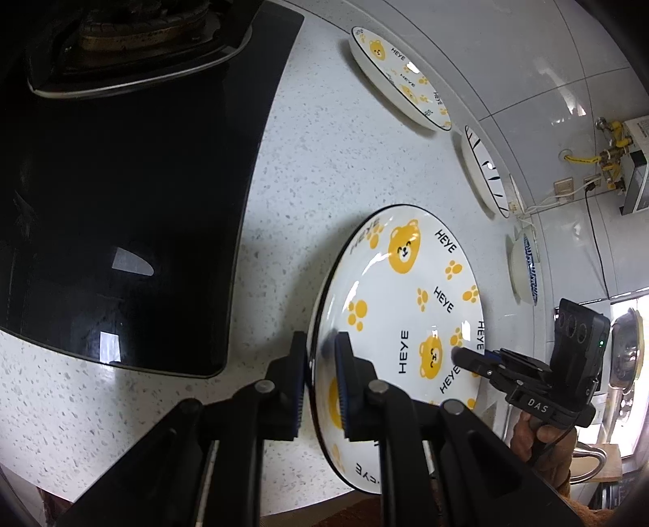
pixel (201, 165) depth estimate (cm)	11.7
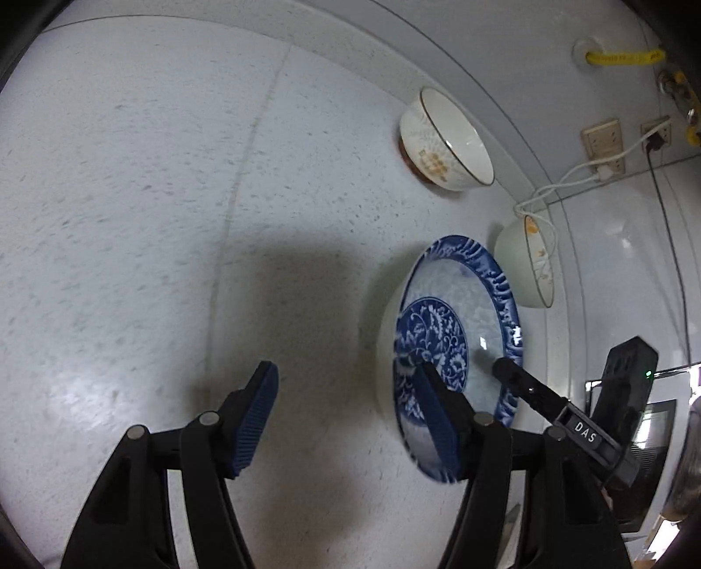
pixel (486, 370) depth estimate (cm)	23.9
